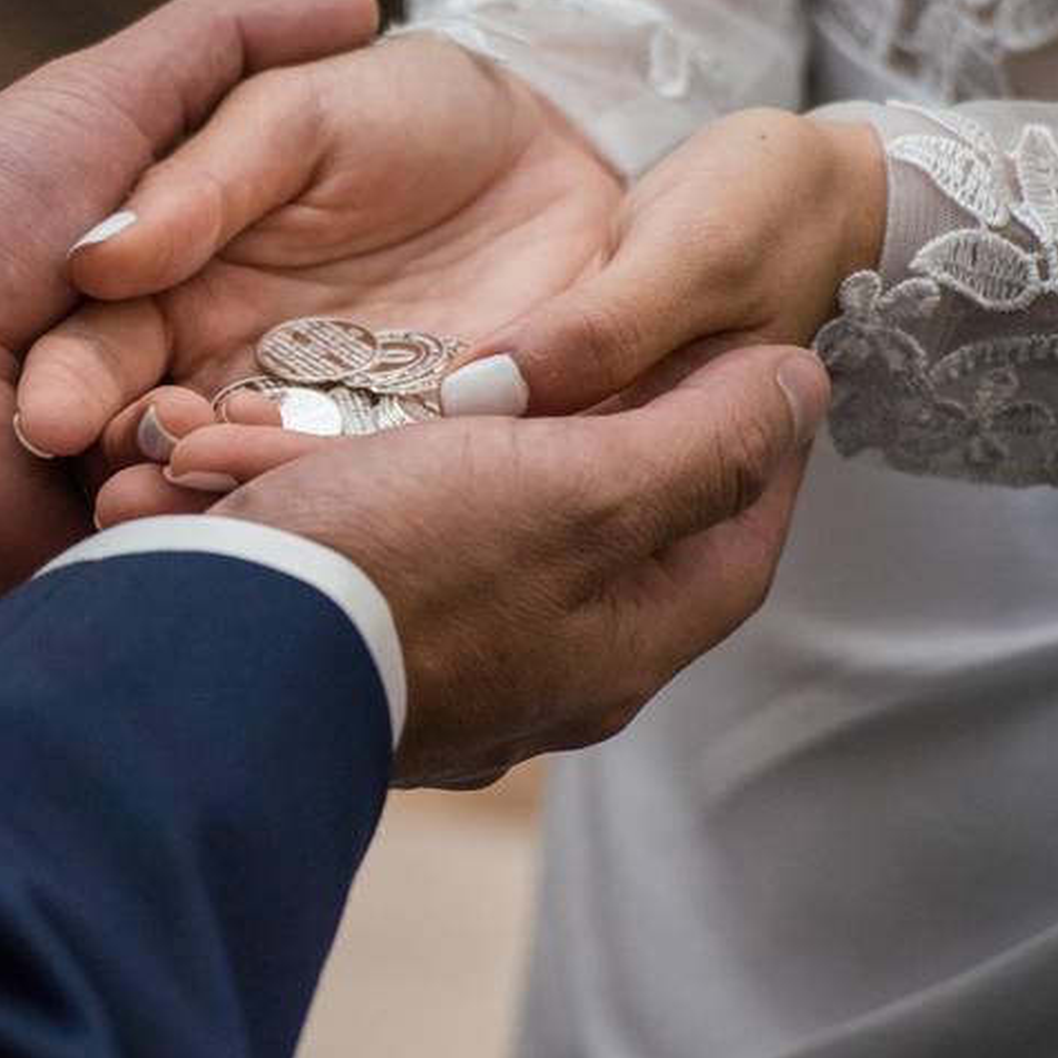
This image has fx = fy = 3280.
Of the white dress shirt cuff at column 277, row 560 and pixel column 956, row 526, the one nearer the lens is the white dress shirt cuff at column 277, row 560.
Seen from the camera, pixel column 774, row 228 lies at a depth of 669 mm.
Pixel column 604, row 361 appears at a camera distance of 654 mm.
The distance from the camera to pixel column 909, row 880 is 742 mm.
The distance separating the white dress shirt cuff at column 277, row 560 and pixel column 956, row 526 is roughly 253 mm.
